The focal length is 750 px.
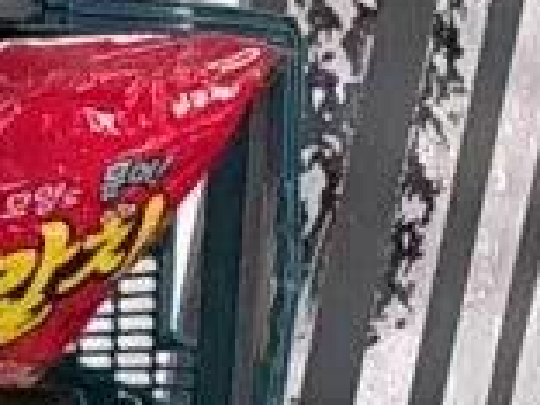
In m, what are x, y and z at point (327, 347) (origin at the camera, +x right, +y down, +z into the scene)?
(0.170, 0.416, 2.171)

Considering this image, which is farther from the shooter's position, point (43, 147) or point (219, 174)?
point (219, 174)

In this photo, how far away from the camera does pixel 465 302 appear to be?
9.713ft

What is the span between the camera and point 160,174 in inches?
10.46

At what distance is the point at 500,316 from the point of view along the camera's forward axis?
332.9cm

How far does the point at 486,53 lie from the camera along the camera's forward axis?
2665 mm

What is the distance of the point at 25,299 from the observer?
25.4cm

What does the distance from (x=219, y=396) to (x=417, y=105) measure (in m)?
2.081

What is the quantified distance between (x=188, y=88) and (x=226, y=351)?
0.131 metres

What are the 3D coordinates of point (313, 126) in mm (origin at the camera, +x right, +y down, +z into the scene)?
(114, -193, 1893)

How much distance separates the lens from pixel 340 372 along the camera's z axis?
225.9cm

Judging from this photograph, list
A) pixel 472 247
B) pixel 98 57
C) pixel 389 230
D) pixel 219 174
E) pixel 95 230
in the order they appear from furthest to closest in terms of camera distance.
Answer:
pixel 472 247
pixel 389 230
pixel 219 174
pixel 95 230
pixel 98 57

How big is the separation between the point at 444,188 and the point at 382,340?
57.7cm

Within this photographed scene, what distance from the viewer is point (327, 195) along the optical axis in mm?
2013

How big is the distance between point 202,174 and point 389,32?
1.897 metres

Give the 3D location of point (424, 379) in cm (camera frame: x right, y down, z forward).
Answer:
(57.6, 65.5, 276.5)

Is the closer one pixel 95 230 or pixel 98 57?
pixel 98 57

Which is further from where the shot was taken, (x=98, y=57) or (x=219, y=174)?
(x=219, y=174)

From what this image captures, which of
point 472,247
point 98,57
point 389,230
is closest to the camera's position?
point 98,57

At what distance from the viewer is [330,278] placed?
210.8 centimetres

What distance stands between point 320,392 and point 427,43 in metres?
1.108

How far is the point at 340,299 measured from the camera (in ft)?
7.143

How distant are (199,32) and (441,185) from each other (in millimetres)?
2414
